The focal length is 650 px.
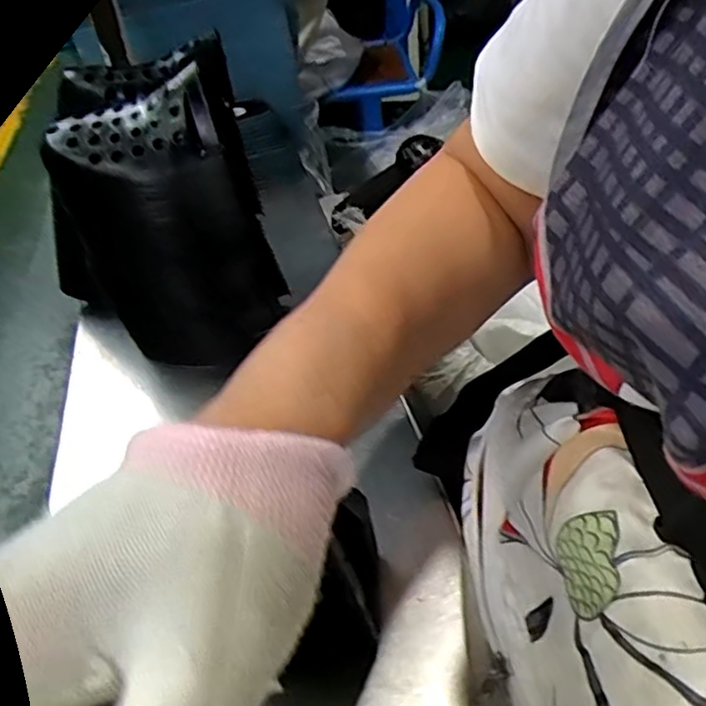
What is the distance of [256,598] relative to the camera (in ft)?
0.450

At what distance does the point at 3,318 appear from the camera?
0.589 metres

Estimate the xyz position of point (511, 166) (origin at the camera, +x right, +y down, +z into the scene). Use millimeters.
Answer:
(67, -78, 272)

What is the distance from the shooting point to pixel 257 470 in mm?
152

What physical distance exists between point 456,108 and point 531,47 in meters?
1.187

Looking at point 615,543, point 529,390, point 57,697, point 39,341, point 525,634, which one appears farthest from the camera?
point 39,341

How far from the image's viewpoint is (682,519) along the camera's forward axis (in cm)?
20.8

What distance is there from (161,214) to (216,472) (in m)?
0.302

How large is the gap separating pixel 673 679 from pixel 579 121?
17.5cm

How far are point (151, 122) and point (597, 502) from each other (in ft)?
1.073

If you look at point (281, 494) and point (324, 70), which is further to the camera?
point (324, 70)

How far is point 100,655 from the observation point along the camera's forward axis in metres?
0.130

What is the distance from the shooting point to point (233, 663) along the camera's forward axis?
129mm

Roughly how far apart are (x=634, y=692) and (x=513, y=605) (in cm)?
6.9

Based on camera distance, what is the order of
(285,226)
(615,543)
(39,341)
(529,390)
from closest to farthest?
(615,543) → (529,390) → (39,341) → (285,226)

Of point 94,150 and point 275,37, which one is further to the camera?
point 275,37

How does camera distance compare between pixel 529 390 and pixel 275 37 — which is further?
pixel 275 37

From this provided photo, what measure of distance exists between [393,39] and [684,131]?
1.656 meters

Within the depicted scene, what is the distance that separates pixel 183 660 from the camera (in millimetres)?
126

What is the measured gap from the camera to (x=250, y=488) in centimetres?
14.9

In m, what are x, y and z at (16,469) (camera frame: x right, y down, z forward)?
(-0.234, 0.081, 0.449)

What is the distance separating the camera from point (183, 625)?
0.424 feet

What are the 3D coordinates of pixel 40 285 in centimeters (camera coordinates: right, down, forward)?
(-30.5, -6.5, 63.2)
